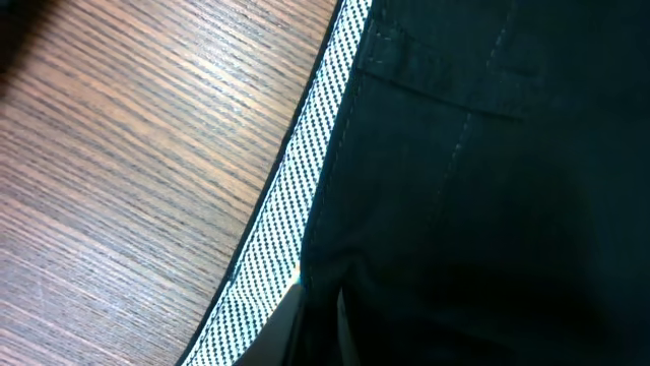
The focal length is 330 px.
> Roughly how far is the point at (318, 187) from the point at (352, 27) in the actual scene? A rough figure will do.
5 centimetres.
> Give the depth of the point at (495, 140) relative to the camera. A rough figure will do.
11 centimetres.
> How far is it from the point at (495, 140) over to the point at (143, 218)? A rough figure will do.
12 centimetres.
